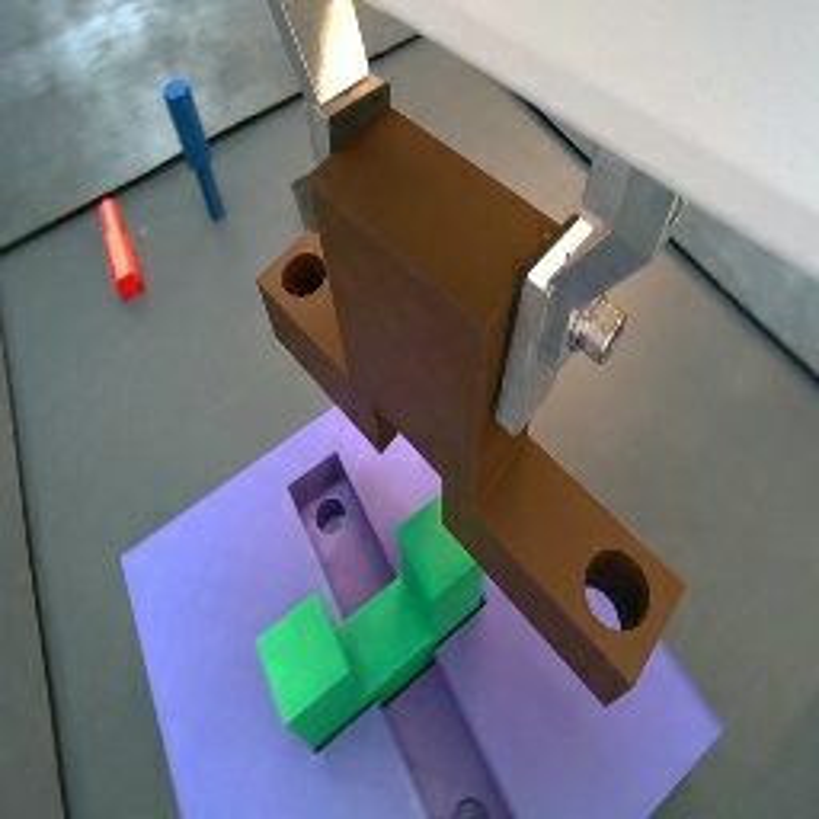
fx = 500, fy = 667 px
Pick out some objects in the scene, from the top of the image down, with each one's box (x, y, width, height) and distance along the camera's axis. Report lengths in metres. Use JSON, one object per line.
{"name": "blue peg", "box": [163, 80, 61, 141], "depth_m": 0.417}
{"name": "red peg", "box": [99, 198, 45, 103], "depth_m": 0.457}
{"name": "purple square base plate", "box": [122, 410, 598, 409], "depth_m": 0.241}
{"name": "green block", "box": [397, 499, 86, 141], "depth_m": 0.218}
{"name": "green block", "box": [339, 579, 96, 125], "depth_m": 0.252}
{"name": "green block", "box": [256, 595, 109, 154], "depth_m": 0.207}

